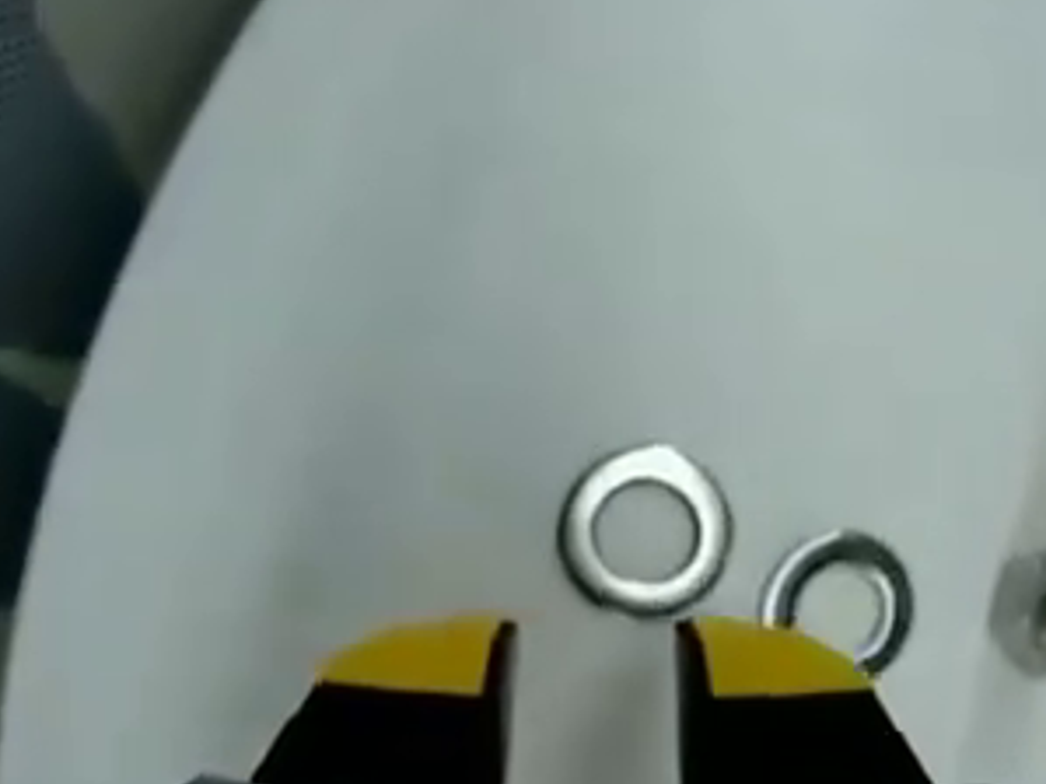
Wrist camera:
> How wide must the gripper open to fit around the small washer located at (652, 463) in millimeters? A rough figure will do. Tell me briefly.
Around 35mm, I'd say.
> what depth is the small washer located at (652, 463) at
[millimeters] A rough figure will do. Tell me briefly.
About 150mm from the camera.
